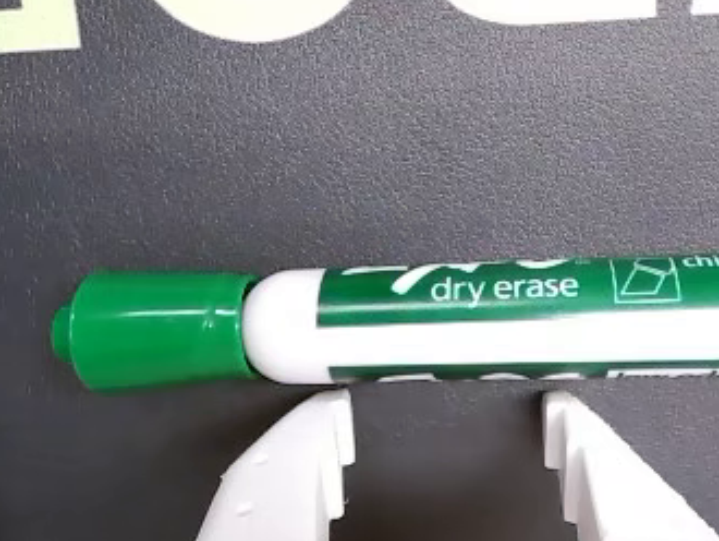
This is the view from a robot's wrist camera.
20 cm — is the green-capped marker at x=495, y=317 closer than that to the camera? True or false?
true
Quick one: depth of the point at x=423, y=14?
11.0 cm
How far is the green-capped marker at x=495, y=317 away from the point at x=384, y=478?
5.3 cm
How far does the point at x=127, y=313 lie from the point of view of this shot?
12.0 cm
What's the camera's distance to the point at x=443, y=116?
11.2 cm
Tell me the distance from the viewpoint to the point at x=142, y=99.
12.6 cm
